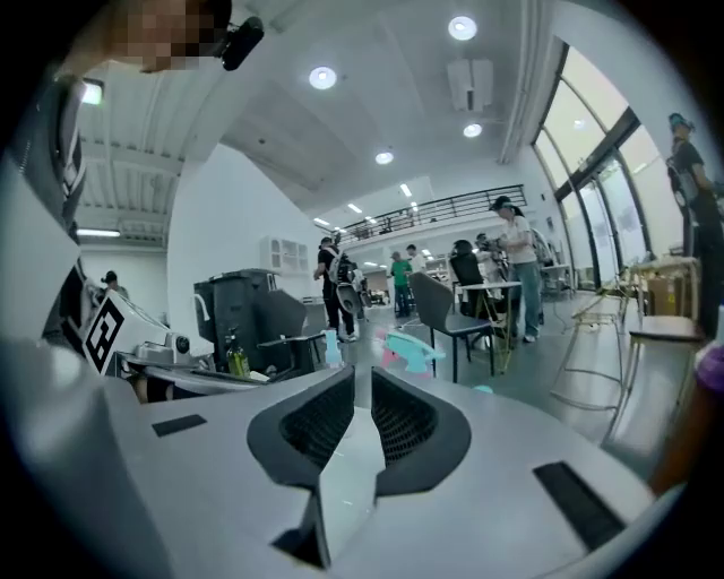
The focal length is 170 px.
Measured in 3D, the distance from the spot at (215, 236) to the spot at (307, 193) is five hundred thirty-three centimetres.
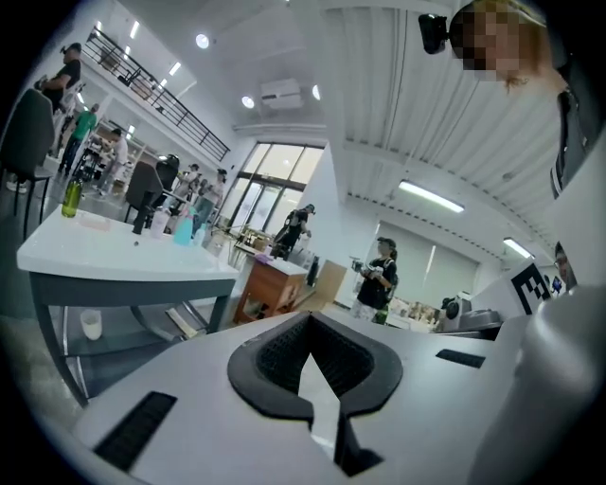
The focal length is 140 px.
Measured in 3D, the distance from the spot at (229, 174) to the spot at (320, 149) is three hundred seventy-four centimetres.
